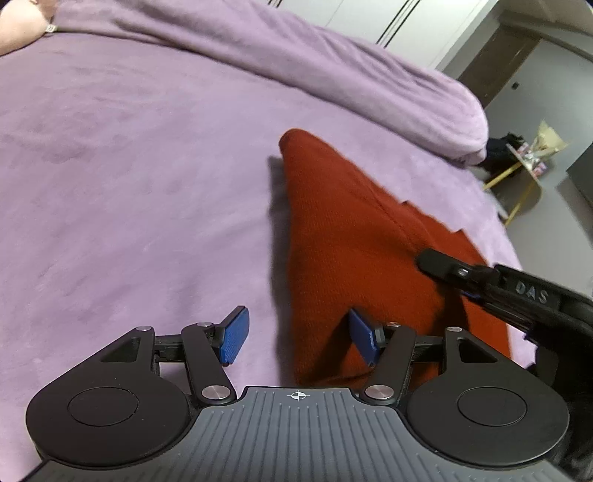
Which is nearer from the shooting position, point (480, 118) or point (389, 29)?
point (480, 118)

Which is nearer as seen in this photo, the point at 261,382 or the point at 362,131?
the point at 261,382

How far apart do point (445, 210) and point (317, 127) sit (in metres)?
0.290

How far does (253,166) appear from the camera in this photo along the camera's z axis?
303mm

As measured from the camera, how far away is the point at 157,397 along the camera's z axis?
0.177 feet

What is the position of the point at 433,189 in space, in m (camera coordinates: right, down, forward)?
(0.286, -0.115, 0.520)

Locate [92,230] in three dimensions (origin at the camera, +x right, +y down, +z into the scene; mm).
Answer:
(-156, -10, 170)

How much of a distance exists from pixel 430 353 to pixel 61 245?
23.5cm

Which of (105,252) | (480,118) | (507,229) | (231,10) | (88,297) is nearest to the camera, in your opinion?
(88,297)

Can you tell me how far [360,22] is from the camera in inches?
56.46

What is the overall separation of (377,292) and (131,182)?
0.221m

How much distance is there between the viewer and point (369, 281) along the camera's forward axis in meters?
0.165

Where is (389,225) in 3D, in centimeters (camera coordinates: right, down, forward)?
(6.7, -1.4, 19.0)

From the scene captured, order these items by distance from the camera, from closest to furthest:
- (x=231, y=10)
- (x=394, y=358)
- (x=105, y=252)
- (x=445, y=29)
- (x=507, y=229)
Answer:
1. (x=394, y=358)
2. (x=105, y=252)
3. (x=231, y=10)
4. (x=445, y=29)
5. (x=507, y=229)

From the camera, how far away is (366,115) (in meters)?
0.578

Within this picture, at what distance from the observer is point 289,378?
0.568 feet

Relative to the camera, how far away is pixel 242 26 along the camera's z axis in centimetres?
46.9

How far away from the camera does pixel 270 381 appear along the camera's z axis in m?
0.167

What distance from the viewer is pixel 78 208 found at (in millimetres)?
172

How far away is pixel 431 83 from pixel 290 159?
31.07 inches

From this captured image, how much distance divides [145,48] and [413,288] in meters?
0.615

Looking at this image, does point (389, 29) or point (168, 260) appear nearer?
point (168, 260)

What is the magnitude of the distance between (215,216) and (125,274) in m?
0.096
